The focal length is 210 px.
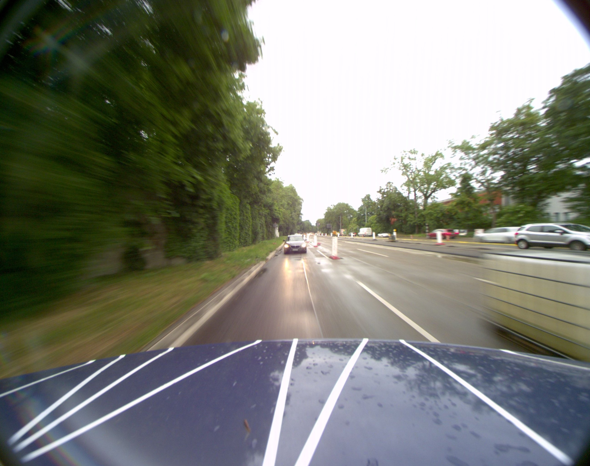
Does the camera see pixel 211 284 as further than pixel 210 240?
No

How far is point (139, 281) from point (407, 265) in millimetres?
10905

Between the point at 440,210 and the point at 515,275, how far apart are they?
37.5 meters

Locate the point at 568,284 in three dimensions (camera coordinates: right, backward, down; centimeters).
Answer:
(282, -214, 51)

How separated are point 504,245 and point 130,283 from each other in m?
21.2

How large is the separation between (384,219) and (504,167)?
1065 inches

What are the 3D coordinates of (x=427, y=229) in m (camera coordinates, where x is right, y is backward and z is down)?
(25.35, -40.08, -1.21)

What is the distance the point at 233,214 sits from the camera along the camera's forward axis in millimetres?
15564

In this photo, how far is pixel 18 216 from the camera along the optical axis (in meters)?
2.47

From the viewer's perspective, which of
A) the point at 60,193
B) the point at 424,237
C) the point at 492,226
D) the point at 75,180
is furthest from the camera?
the point at 424,237

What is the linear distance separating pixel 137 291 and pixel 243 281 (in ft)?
9.19

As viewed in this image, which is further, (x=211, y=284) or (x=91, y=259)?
(x=211, y=284)

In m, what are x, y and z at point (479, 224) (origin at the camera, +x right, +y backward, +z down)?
(25.47, -28.72, -1.50)

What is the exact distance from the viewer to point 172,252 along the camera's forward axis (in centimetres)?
908

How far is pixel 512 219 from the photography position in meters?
21.9

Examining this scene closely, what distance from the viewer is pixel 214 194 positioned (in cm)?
1000

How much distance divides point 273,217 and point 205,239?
32165 millimetres

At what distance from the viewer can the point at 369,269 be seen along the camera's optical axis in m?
9.35

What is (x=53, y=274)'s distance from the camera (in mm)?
3001

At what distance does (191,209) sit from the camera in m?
9.11

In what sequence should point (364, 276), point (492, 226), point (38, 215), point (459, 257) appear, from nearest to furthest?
1. point (38, 215)
2. point (364, 276)
3. point (459, 257)
4. point (492, 226)

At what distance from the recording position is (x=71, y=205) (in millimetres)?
2701

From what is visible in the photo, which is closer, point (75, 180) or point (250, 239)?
point (75, 180)
